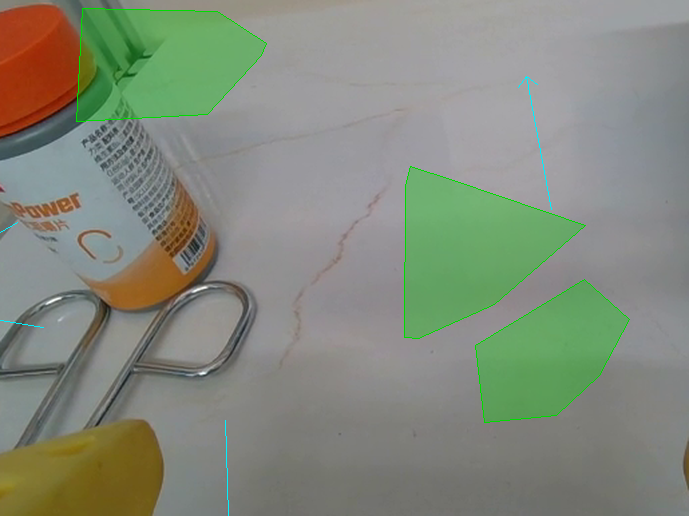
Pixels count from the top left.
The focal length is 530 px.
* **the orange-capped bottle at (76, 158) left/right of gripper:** Left
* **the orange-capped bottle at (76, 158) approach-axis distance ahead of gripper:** 9.9 centimetres
